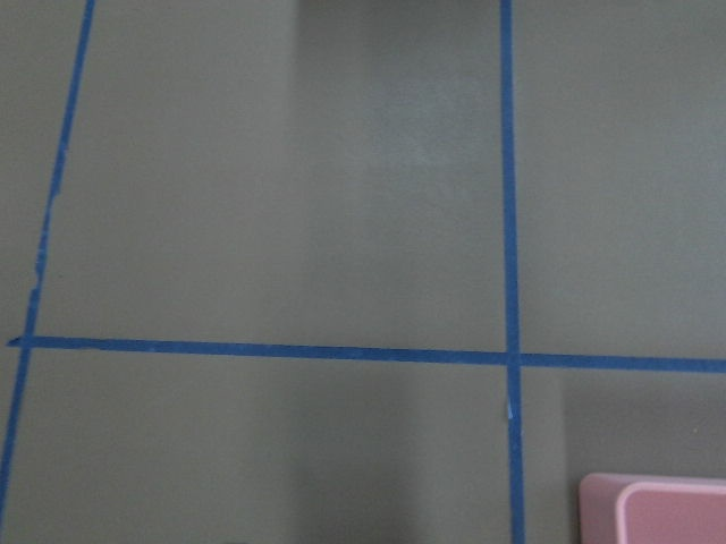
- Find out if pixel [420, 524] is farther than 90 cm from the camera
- no
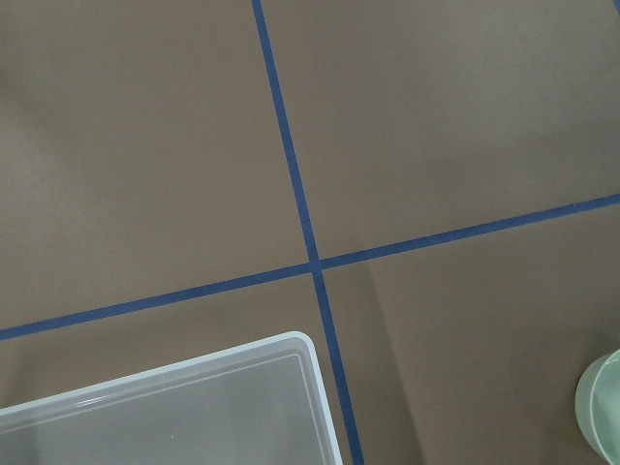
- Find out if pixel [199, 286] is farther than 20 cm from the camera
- yes
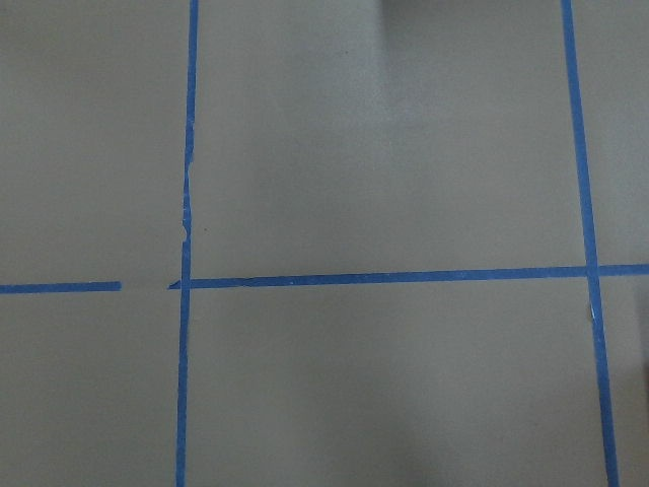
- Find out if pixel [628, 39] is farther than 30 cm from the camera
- yes
